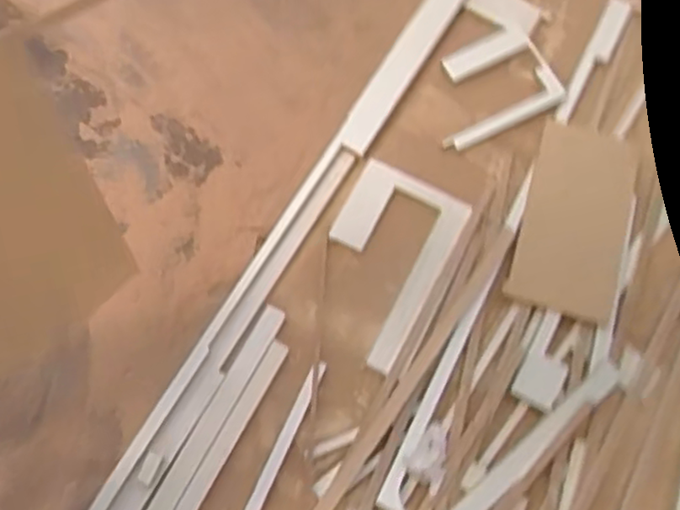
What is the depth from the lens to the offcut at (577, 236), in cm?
130.6
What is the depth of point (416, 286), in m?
1.27
